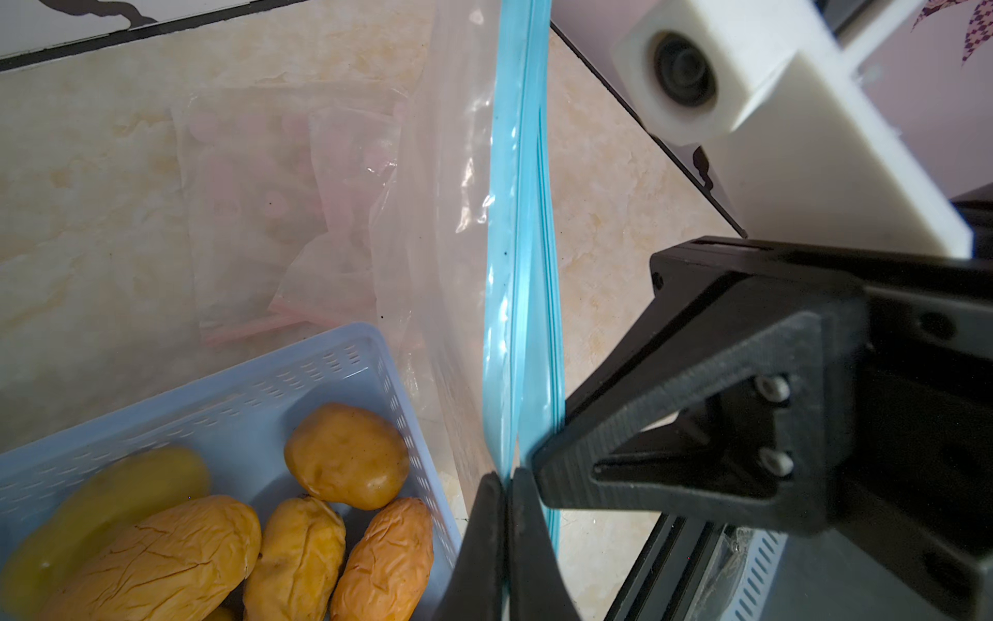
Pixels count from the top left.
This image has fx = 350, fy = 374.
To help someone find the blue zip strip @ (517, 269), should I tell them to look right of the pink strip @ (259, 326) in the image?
Yes
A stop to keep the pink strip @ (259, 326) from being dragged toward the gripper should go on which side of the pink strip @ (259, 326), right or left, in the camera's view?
Right
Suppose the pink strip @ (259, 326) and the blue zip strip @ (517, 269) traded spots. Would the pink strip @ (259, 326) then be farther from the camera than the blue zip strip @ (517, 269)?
No
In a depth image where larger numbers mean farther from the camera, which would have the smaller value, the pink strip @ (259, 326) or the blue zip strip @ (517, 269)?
The blue zip strip
